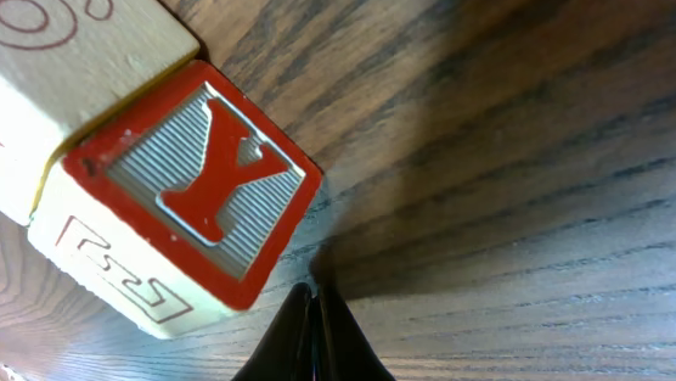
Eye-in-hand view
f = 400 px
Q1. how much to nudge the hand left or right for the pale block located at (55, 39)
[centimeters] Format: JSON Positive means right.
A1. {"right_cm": -3.2}

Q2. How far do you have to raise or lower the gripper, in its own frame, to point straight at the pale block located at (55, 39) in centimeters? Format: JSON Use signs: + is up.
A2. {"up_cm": 6.5}

